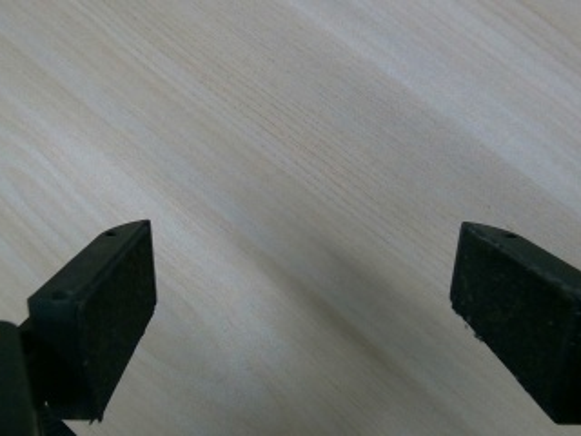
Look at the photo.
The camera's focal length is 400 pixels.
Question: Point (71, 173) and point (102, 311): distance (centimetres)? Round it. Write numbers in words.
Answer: twelve centimetres

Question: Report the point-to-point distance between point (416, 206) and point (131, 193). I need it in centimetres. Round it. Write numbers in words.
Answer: eleven centimetres

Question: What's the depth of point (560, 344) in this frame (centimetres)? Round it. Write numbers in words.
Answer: seven centimetres

